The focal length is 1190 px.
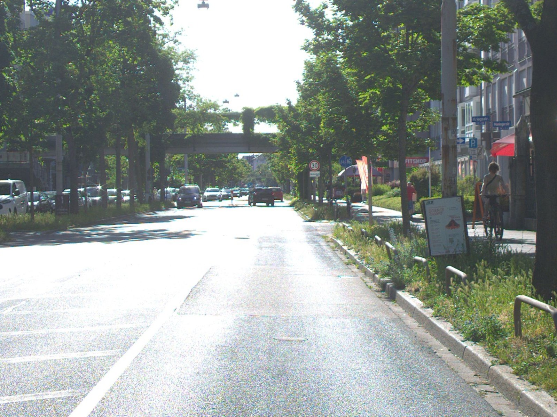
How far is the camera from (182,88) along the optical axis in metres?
72.2

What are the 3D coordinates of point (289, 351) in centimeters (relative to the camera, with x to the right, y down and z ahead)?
(10, 138, 1157)

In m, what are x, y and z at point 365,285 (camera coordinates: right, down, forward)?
(1.43, 1.27, 19.77)

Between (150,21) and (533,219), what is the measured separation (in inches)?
1038

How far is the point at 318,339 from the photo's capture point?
492 inches

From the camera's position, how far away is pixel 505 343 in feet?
35.7

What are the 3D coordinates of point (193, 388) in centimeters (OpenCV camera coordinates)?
(-67, 141, 939)

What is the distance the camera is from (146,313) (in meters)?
14.6

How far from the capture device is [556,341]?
1041cm

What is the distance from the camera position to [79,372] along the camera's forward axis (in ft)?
32.7

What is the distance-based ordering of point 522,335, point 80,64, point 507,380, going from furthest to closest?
1. point 80,64
2. point 522,335
3. point 507,380

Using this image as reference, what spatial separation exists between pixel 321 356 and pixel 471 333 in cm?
147

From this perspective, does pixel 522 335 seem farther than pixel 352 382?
Yes

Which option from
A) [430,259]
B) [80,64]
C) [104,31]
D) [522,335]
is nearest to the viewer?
[522,335]

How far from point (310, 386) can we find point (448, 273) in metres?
7.87

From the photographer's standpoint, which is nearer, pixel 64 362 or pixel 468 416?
pixel 468 416

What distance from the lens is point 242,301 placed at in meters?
16.5

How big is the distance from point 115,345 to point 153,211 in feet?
216

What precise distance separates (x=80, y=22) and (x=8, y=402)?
156 ft

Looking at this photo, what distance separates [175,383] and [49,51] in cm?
4336

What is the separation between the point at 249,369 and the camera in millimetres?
10174

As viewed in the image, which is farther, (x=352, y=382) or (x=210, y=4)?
(x=210, y=4)

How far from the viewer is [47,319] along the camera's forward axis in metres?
13.7
